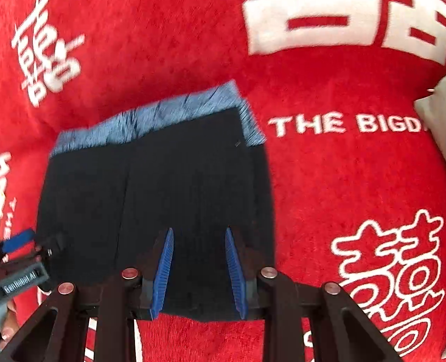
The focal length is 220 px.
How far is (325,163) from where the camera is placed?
0.709 feet

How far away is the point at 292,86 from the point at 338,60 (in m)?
0.072

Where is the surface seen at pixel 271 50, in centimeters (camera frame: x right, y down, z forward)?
(5.7, -14.4, 20.6)

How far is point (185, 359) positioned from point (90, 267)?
0.139 metres

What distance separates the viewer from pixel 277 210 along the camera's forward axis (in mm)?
212

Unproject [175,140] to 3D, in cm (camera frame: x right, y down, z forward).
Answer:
(-4.1, -3.6, 18.5)

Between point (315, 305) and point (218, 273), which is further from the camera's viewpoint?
point (218, 273)

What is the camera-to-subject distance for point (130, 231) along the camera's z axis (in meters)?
0.173

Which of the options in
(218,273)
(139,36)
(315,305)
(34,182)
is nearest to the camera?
(315,305)

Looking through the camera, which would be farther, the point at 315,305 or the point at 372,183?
the point at 372,183

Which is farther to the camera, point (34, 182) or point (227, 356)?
point (34, 182)

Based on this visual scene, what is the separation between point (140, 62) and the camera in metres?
0.211

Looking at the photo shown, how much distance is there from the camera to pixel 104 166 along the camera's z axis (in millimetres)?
199

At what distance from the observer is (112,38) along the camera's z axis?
0.174 m

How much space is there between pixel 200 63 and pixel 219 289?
0.746ft

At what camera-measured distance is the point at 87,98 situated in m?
0.250

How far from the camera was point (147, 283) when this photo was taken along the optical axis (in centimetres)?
7.3

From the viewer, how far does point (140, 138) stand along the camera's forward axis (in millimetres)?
199

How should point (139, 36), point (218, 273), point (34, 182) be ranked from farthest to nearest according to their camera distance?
point (34, 182)
point (139, 36)
point (218, 273)

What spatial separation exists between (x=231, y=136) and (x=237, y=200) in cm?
5.4

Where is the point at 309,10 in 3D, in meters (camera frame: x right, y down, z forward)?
(0.096, -0.174, 0.157)

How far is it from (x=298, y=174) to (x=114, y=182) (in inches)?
7.36

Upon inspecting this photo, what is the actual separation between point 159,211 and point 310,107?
20.7 centimetres
